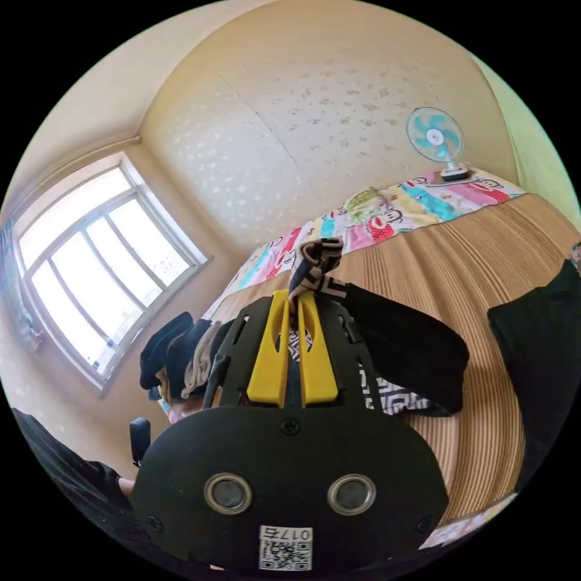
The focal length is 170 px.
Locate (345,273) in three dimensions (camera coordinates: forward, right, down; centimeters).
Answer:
(58.7, 19.2, -8.4)

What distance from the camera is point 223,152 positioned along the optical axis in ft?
3.594

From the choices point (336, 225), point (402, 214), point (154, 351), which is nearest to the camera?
point (154, 351)

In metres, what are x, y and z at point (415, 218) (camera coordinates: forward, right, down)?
(0.558, 0.522, -0.328)

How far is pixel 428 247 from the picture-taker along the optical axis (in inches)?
16.28

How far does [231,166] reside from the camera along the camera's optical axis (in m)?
1.186

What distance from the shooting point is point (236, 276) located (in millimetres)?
1420

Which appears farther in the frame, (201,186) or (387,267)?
(201,186)

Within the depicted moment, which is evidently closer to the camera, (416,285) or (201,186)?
(416,285)

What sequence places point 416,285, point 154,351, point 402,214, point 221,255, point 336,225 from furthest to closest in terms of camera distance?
point 221,255
point 336,225
point 402,214
point 154,351
point 416,285

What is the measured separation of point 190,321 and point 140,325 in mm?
1124

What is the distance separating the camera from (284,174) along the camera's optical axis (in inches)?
45.05

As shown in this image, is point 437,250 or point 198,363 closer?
point 437,250

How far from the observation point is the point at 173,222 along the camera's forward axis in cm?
148.5

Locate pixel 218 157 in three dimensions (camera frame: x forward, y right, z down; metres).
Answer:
(1.136, -0.653, -1.251)

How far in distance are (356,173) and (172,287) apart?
76.90 inches

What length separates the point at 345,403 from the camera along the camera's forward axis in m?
0.055

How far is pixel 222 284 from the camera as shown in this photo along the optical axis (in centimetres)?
178.0

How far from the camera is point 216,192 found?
4.634ft

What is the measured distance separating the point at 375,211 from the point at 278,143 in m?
0.904

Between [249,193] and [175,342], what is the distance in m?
1.363

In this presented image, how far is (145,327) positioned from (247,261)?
1.139 meters

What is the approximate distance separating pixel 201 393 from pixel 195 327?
0.247 meters
